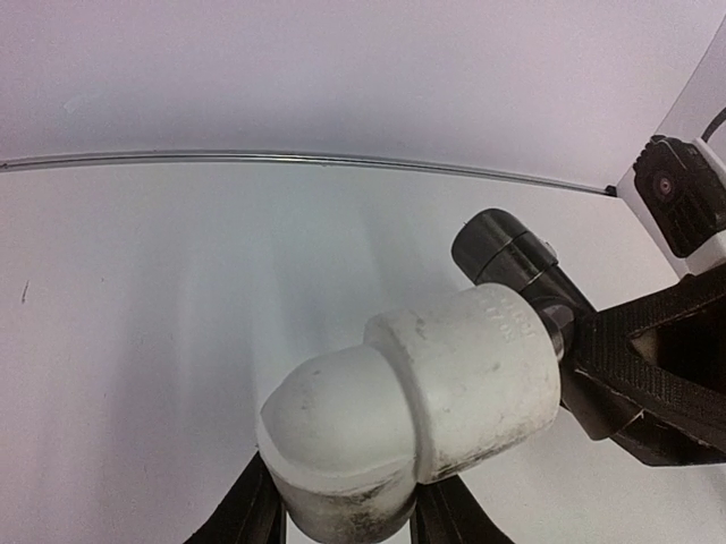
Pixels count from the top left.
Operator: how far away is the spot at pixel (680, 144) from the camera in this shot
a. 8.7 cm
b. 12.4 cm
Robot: b
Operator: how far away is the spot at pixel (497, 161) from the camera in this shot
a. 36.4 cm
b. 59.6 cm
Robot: b
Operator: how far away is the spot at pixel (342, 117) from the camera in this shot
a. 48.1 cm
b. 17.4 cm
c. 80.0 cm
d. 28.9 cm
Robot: a
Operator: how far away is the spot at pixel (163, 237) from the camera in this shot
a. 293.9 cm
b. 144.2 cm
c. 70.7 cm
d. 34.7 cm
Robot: d
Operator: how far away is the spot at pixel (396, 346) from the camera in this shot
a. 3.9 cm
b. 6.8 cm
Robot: b
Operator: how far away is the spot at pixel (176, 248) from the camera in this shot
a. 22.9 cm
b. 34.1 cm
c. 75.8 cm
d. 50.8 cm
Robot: b
